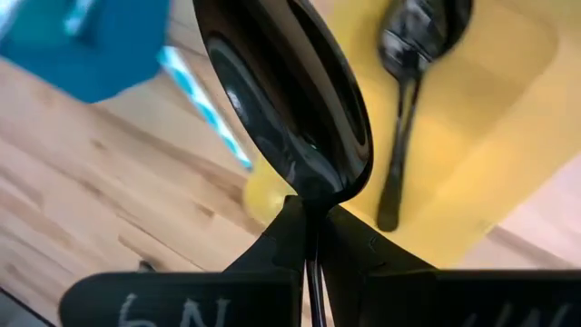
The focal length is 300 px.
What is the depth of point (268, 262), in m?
0.061
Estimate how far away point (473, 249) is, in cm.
22.5
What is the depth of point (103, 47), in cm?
26.1
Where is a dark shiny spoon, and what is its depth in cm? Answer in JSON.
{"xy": [279, 63], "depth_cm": 7.9}
